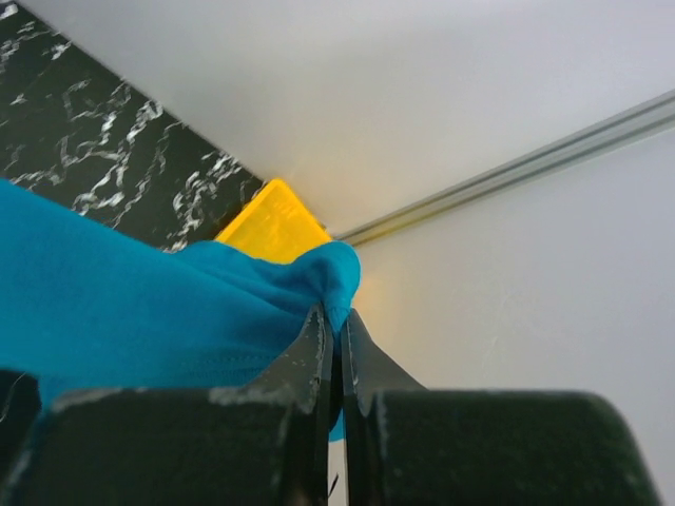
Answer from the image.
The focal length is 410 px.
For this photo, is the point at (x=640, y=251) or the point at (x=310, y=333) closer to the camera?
point at (x=310, y=333)
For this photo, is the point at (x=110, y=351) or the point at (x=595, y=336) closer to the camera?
point at (x=110, y=351)
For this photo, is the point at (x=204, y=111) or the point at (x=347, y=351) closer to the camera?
point at (x=347, y=351)
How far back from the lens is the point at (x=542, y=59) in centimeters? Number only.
48.2
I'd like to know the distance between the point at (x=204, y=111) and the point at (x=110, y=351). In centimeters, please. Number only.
56.8
